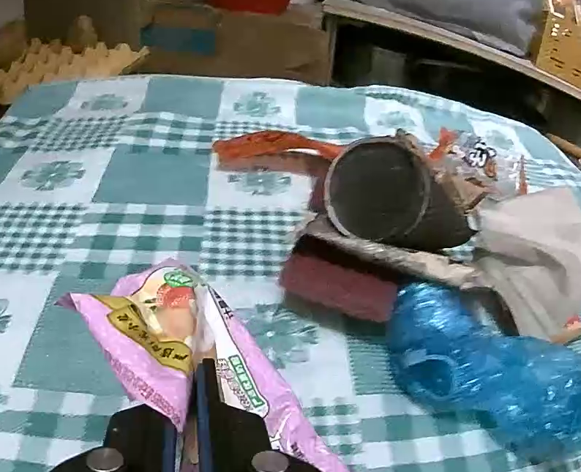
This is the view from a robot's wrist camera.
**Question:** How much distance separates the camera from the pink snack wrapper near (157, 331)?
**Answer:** 11.8 cm.

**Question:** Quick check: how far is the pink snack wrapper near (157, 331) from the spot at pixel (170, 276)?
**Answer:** 2.3 cm.

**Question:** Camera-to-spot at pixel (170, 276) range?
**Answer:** 13.7 cm.

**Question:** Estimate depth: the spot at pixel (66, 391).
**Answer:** 17.3 cm.

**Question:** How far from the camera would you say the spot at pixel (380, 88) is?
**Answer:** 52.2 cm.

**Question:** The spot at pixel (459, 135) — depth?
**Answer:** 42.1 cm.

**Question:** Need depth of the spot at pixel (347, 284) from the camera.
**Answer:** 22.4 cm.

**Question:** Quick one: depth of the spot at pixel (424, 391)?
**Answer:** 19.7 cm.

